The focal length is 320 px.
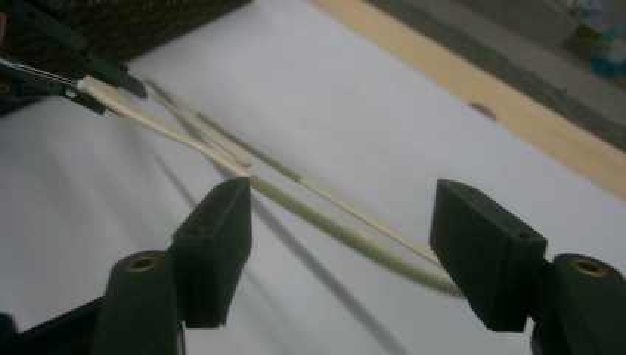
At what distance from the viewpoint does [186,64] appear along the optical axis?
416 mm

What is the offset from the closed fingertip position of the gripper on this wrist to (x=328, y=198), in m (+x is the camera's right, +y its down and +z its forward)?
(0.007, 0.015, 0.205)

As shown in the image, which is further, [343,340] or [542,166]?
[542,166]

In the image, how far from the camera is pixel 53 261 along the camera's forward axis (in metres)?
0.28

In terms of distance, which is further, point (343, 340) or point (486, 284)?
point (343, 340)

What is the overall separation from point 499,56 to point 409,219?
4.903 ft

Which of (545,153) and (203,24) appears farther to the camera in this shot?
(203,24)

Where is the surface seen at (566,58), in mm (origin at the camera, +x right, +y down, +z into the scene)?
(1162, -545, 1458)

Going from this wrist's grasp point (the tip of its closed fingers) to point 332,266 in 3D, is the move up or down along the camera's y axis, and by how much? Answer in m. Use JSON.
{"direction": "down", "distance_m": 0.072}

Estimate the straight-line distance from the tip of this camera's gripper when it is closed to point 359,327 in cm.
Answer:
18.8

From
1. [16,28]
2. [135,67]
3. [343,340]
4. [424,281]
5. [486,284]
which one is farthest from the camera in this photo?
[135,67]

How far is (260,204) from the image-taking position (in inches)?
12.36

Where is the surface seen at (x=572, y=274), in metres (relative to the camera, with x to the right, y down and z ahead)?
(0.051, 0.019, 0.062)

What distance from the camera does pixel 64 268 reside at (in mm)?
277

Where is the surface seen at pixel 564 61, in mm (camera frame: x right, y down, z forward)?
(1149, -528, 1450)

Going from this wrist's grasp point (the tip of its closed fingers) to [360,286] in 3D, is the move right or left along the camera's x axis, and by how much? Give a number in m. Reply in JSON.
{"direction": "right", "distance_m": 0.033}

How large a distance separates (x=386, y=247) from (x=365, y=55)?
269mm

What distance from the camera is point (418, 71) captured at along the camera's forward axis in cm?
41.9

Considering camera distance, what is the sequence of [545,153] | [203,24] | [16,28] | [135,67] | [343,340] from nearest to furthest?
[343,340], [16,28], [545,153], [135,67], [203,24]

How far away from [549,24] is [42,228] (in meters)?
2.10

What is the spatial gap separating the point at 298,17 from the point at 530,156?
36.1 centimetres

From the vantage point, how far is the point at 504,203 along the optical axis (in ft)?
1.05

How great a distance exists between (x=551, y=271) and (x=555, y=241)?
297mm

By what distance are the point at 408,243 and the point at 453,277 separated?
0.21 meters

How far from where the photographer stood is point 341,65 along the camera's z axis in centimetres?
42.3

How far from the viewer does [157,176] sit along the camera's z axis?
0.33m

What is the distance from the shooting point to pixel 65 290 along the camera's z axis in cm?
26.7
